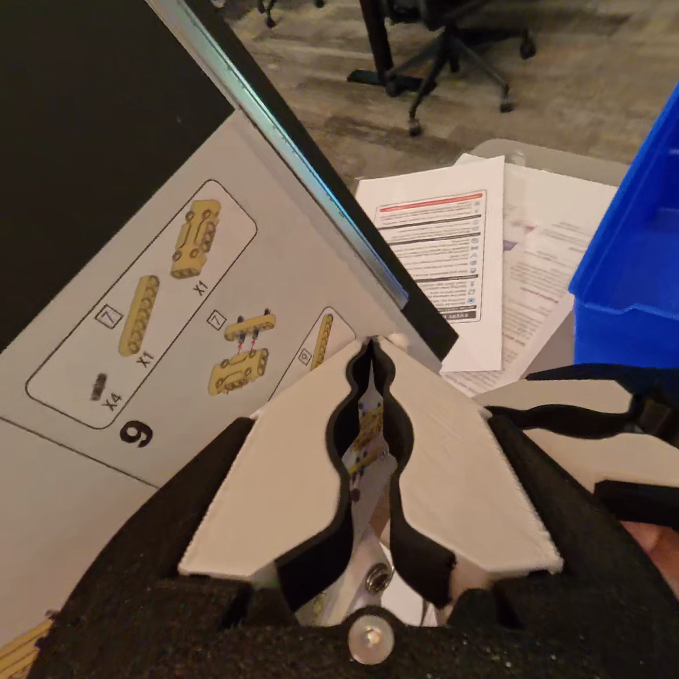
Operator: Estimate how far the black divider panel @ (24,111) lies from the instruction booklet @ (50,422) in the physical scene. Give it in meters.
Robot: 0.064 meters
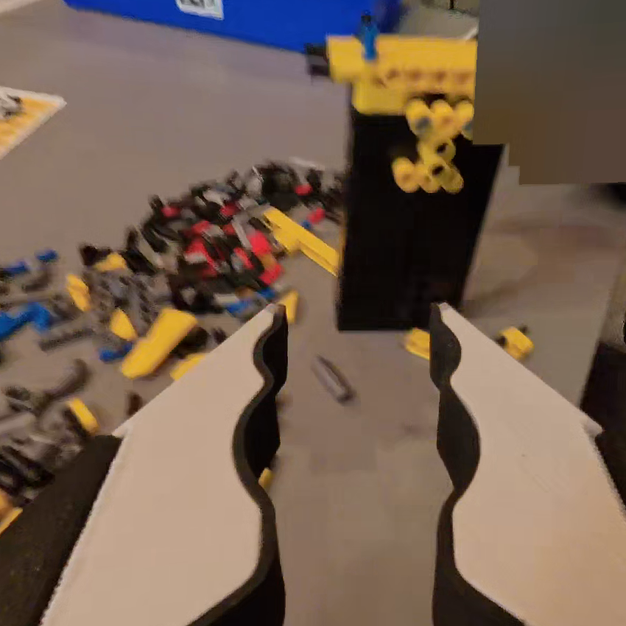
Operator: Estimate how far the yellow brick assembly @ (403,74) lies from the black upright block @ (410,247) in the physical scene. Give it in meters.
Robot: 0.068 meters
